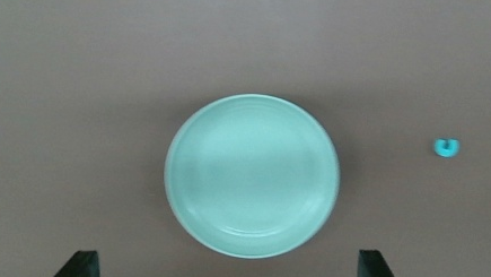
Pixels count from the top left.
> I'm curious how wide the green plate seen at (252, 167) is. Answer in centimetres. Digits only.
19.9
